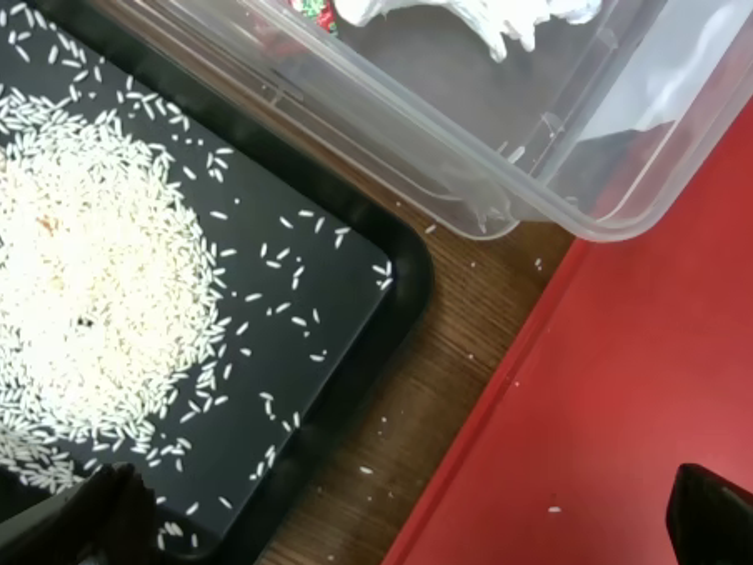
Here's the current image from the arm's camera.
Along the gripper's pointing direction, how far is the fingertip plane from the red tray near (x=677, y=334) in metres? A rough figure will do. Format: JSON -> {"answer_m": 0.17}
